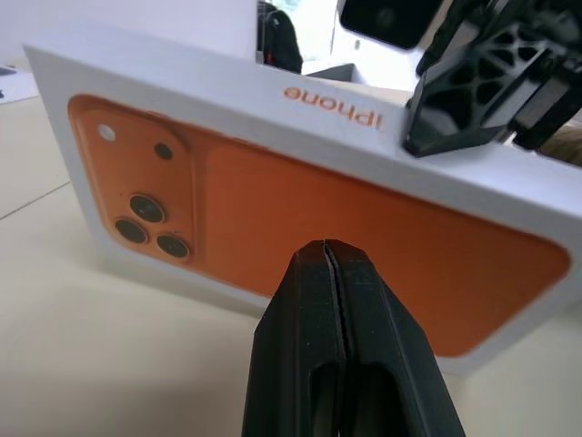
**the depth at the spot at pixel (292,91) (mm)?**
Roughly 108 millimeters from the viewpoint.

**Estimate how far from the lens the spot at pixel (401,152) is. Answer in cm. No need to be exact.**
It's about 10 centimeters away.

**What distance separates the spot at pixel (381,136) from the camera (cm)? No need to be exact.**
Approximately 10 centimeters.

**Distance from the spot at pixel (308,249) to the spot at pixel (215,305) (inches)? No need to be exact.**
That's roughly 4 inches.

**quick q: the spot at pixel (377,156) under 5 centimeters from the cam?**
No

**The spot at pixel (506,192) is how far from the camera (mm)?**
Looks like 96 millimeters.

